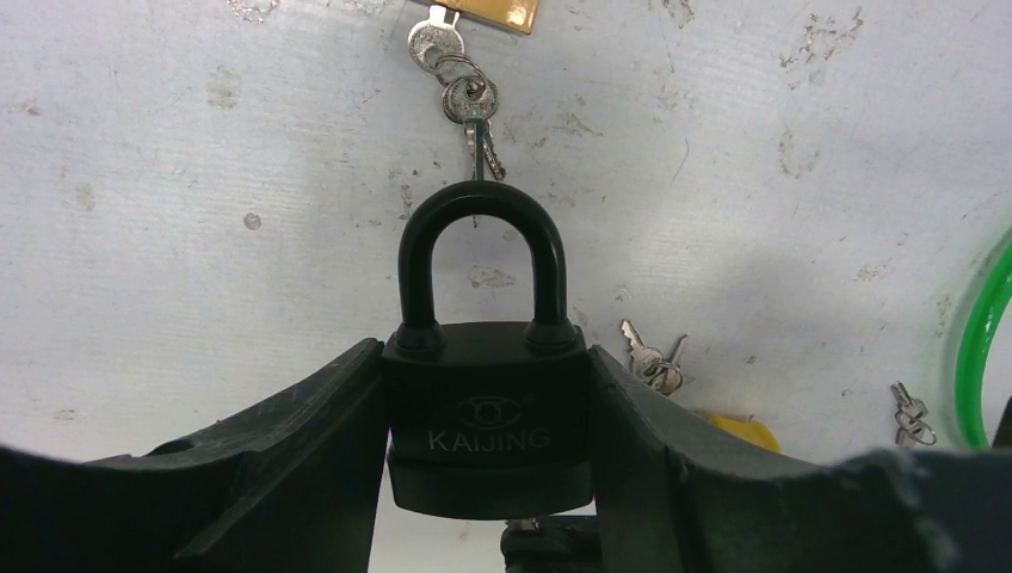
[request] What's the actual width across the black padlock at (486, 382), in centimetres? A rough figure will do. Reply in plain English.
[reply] The span of the black padlock at (486, 382) from edge to edge is 5 cm.
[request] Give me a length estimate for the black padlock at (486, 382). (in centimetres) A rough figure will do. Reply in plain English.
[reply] The longest measurement of the black padlock at (486, 382) is around 8 cm.
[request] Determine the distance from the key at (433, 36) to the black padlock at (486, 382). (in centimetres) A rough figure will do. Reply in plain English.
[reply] The direct distance between the key at (433, 36) and the black padlock at (486, 382) works out to 13 cm.
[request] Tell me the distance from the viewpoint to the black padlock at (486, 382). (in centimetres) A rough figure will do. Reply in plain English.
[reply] The camera is separated from the black padlock at (486, 382) by 12 cm.
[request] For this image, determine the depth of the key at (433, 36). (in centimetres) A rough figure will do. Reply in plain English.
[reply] The camera sees the key at (433, 36) at a depth of 19 cm.
